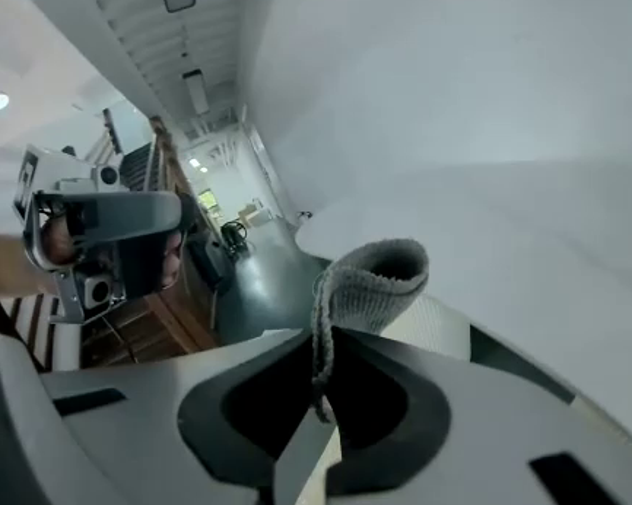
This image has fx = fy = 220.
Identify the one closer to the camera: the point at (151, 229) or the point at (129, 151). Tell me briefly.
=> The point at (151, 229) is nearer the lens.
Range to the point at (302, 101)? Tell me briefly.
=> That's 4.4 feet.
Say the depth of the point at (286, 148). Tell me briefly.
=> About 6.9 feet from the camera.
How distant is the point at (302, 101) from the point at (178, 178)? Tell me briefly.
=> It's about 6.8 feet.
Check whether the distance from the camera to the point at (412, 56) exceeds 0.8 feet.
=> Yes.
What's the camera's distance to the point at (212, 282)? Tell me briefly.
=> Close to 7.4 feet.
